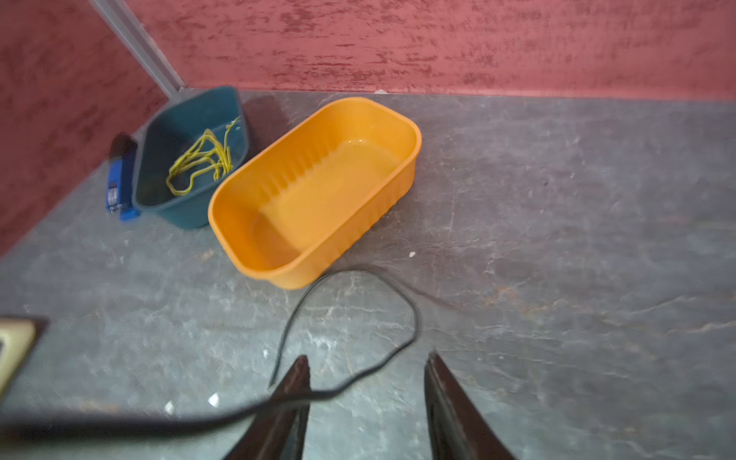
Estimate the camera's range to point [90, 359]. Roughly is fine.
about 12 inches

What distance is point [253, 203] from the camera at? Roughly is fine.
about 14 inches

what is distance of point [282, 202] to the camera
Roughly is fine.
about 15 inches

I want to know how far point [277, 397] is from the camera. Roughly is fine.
about 3 inches

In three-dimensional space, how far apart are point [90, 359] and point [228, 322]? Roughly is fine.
about 7 inches

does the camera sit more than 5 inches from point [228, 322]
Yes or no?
yes

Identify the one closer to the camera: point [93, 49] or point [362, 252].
point [362, 252]

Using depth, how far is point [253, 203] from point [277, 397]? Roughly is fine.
about 12 inches

